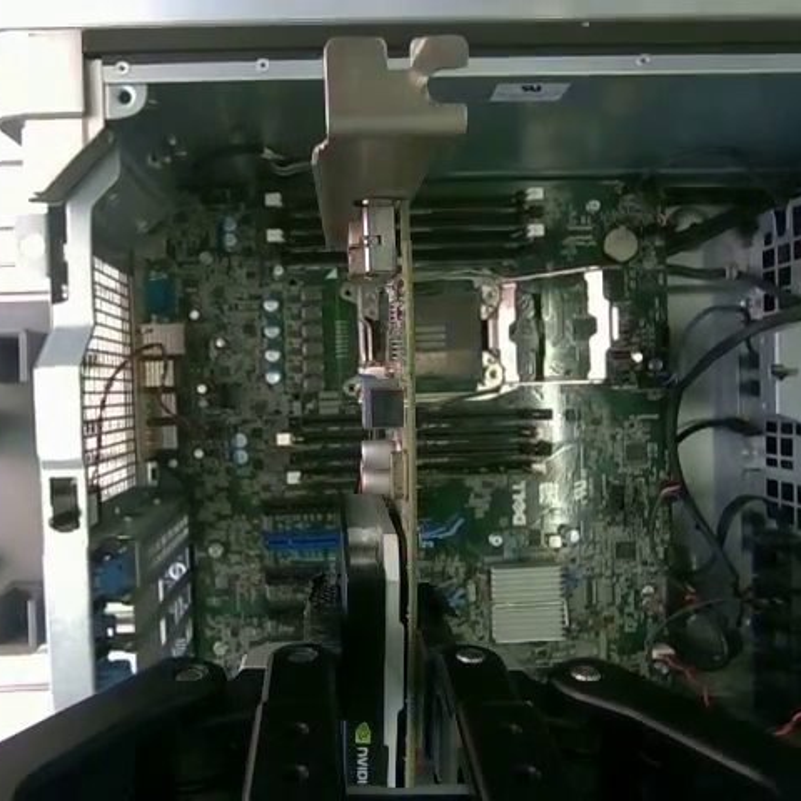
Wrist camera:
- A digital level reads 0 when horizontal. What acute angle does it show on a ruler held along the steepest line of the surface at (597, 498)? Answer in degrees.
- approximately 0 degrees
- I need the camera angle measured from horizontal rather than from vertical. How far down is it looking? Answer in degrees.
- approximately 85 degrees
